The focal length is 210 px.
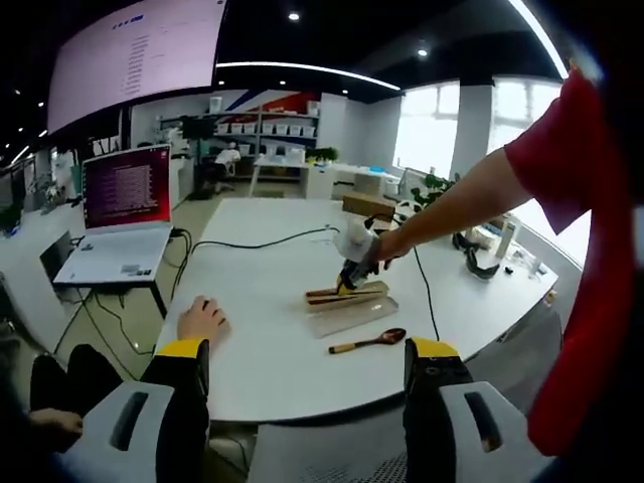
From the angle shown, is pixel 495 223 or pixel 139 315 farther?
pixel 495 223

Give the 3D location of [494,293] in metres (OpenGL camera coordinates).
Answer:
(0.709, -0.195, -0.603)

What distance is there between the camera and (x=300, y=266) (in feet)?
2.141

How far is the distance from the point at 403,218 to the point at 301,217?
536mm

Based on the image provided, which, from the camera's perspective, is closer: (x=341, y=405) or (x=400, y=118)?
(x=341, y=405)

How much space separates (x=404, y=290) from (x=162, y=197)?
762 mm

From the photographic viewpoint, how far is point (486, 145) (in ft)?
6.321

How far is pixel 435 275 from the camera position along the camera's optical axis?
2.265 ft

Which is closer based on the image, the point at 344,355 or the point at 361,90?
the point at 344,355

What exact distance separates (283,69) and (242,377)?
5.937 metres

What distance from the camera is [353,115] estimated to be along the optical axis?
5321 millimetres

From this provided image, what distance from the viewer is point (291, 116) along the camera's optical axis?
199.01 inches

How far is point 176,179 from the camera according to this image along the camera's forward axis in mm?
3125

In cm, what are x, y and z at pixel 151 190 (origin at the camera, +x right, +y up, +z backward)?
(-47.1, 15.3, -46.4)

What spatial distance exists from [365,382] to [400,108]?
17.412 ft

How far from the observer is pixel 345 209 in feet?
3.958

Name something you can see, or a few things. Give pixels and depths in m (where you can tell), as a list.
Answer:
- spoon [368,341]: 0.410 m
- open laptop [121,216]
- case [348,302]: 0.511 m

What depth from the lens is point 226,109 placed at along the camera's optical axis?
4.795 meters
